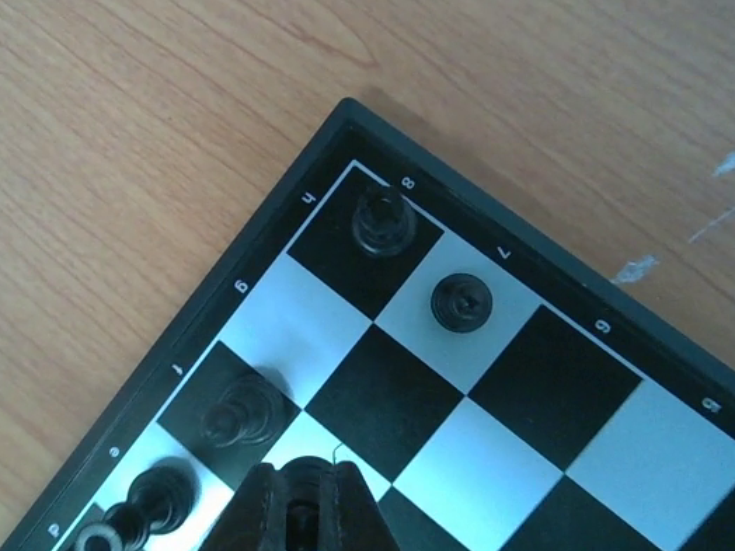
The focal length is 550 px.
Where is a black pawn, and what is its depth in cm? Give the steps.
Location: (460, 299)
Edge pixels: (431, 303), (491, 303)
Apparent size = 491 - 431 = 60 px
Real size: about 1.5 cm
Distance = focal length * real size / apparent size = 550 * 1.5 / 60 = 13.8 cm
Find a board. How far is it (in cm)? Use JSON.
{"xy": [550, 454], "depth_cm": 14.2}
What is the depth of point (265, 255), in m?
0.158
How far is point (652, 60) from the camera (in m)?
0.157
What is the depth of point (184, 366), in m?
0.161
